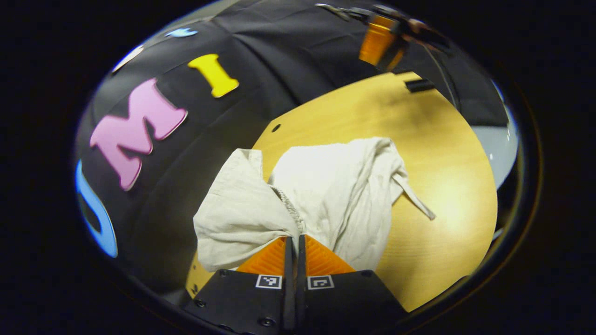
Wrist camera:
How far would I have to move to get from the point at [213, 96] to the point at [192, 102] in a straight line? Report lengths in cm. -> 10.7 cm
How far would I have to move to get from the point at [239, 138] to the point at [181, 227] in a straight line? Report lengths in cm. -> 46.1 cm
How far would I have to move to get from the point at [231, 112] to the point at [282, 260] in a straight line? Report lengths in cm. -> 66.1 cm
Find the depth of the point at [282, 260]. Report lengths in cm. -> 8.6 cm
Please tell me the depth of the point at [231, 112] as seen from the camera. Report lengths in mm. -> 566 mm
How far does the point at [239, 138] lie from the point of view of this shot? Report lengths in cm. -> 59.2 cm
